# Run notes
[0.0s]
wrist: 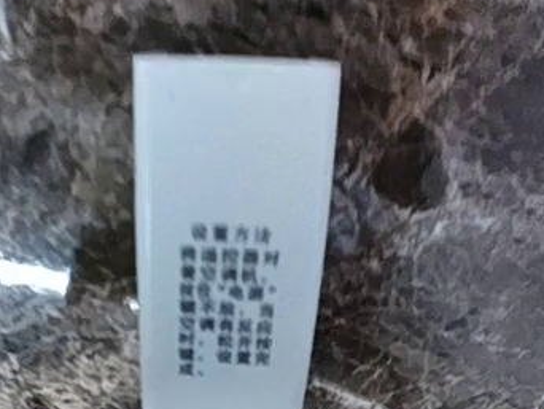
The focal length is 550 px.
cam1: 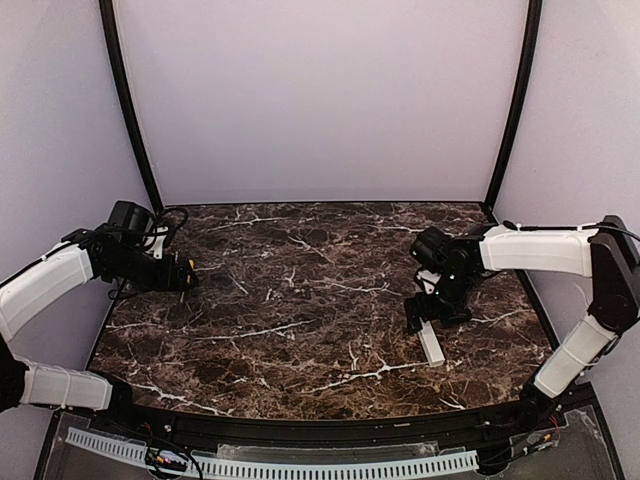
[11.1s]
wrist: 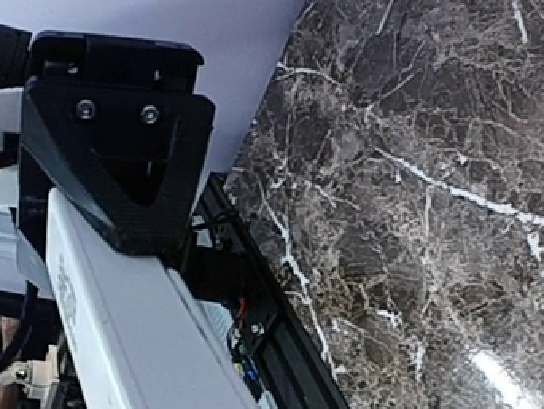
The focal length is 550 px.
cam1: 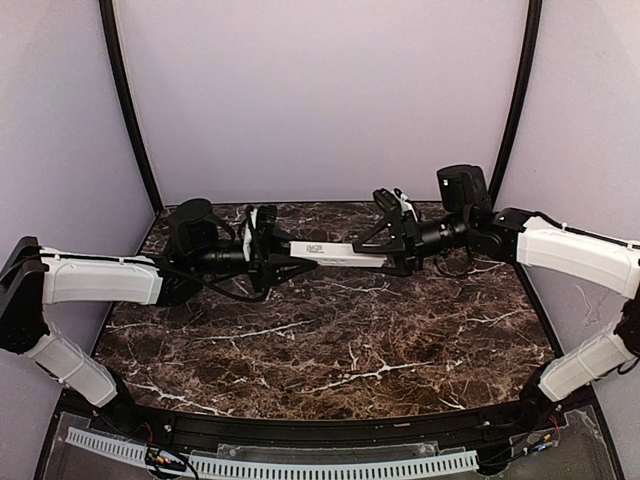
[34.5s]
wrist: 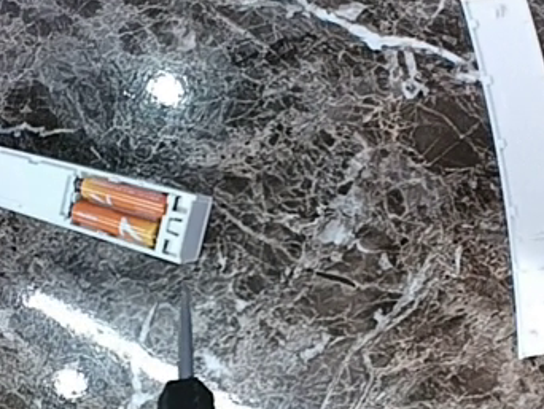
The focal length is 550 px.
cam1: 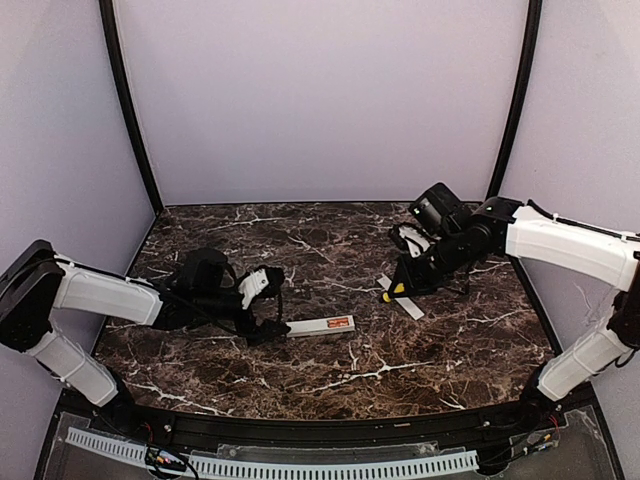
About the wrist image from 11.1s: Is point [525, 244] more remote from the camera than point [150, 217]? Yes
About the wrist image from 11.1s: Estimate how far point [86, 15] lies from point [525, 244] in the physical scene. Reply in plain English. Just about 54.4 cm.
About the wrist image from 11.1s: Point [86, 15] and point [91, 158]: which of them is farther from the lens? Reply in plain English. Point [86, 15].
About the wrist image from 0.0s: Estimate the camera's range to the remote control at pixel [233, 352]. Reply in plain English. Its depth is about 8.5 cm.
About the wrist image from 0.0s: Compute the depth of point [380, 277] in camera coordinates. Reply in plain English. Somewhere near 11.1 cm.
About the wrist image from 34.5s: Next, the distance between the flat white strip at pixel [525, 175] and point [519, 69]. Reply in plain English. Roughly 4.4 cm.
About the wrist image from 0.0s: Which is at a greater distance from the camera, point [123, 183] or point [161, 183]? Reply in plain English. The more distant is point [123, 183].
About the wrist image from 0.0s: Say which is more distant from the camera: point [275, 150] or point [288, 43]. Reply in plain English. Point [288, 43], by depth.
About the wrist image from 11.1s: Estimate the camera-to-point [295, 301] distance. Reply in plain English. Roughly 54.7 cm from the viewpoint.
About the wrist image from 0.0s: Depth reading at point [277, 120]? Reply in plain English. 7.5 cm.
